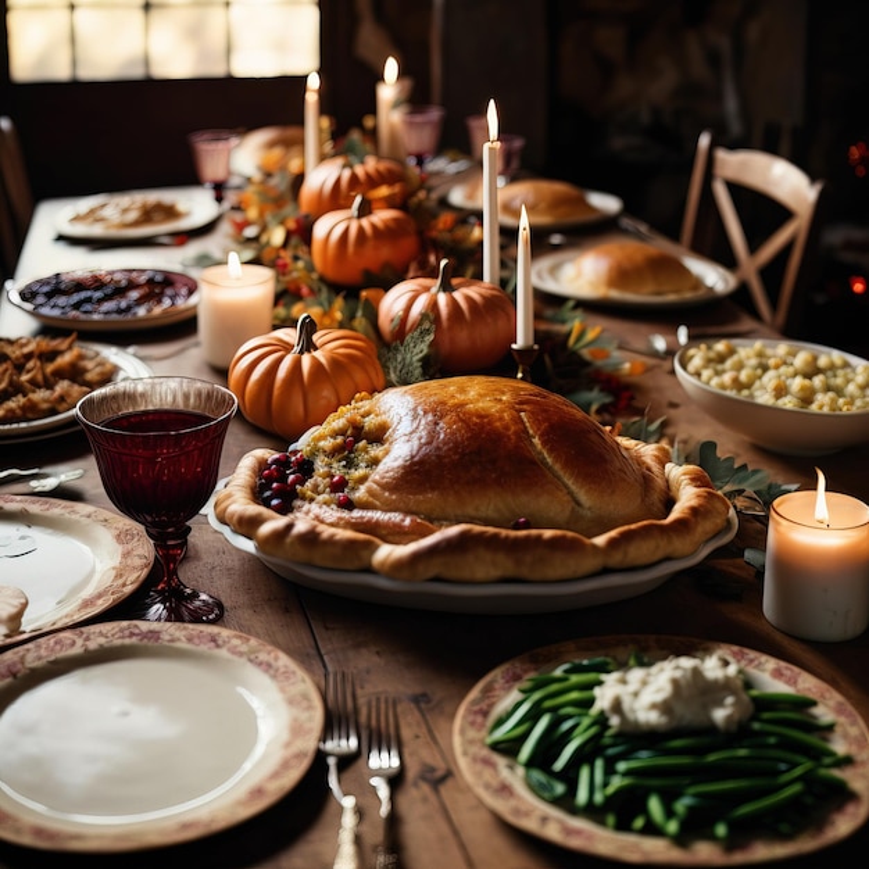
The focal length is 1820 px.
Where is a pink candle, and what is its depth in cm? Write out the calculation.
Pixel: (492, 200)
Edge pixels: (492, 100), (492, 282)
Span in the image = 282 − 100 = 182 px
Real span ≈ 17.5 cm
Depth = focal length × real span / span in the image = 1820 × 17.5 / 182 = 175.0 cm
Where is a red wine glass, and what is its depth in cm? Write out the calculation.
Pixel: (161, 471)
Edge pixels: (150, 379), (181, 621)
Span in the image = √((181 − 150)² + (621 − 379)²) = 244 px
Real span ≈ 17.6 cm
Depth = focal length × real span / span in the image = 1820 × 17.6 / 244 = 131.3 cm
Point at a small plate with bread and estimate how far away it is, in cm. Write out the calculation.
Pixel: (632, 274)
Edge pixels: (532, 268), (736, 281)
Span in the image = √((736 − 532)² + (281 − 268)²) = 204 px
Real span ≈ 23.9 cm
Depth = focal length × real span / span in the image = 1820 × 23.9 / 204 = 213.2 cm
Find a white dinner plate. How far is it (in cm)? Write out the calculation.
Pixel: (482, 592)
Edge pixels: (211, 525), (728, 542)
Span in the image = √((728 − 211)² + (542 − 525)²) = 517 px
Real span ≈ 37.1 cm
Depth = focal length × real span / span in the image = 1820 × 37.1 / 517 = 130.6 cm
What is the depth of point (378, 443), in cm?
141.3
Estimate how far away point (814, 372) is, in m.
1.685
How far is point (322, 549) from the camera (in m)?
1.302
